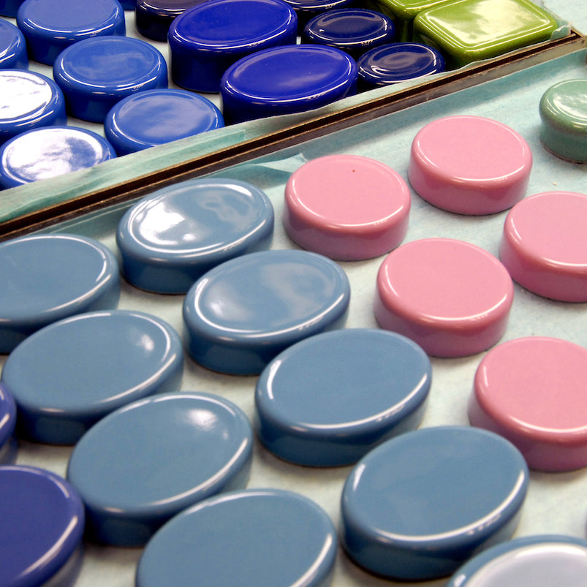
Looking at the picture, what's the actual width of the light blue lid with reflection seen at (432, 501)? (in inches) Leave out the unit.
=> 2.0
